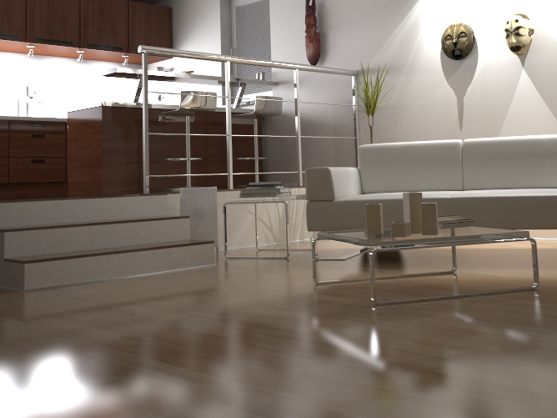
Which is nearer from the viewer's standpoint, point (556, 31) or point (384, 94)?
point (556, 31)

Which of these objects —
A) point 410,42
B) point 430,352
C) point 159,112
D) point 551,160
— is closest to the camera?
point 430,352

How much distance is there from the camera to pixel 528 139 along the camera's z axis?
469 centimetres

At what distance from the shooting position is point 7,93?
26.6 ft

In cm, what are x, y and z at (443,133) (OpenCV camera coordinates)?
(137, -62, 604)

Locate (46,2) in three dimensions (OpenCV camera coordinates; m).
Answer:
(-2.51, -2.22, 7.72)

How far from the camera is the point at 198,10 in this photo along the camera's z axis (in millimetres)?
8435

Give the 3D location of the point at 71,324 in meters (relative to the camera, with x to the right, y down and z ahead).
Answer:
(-0.78, 0.42, 2.88)

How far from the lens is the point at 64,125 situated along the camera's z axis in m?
7.91

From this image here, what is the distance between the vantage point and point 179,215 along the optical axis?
487cm

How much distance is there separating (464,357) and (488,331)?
1.16ft

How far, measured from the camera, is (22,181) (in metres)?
7.63

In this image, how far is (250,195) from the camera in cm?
503

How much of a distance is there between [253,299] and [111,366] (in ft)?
3.71

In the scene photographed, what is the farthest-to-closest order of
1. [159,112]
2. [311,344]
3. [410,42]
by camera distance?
[159,112] → [410,42] → [311,344]

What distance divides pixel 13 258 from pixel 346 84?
3.74m

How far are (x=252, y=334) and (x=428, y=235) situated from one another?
1.01 m

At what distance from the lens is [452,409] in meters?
1.68

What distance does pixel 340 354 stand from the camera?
2.23 metres

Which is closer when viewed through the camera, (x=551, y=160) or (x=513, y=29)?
(x=551, y=160)

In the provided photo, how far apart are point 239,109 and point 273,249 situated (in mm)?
2318

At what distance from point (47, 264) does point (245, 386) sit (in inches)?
89.0

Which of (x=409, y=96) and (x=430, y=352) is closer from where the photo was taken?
(x=430, y=352)
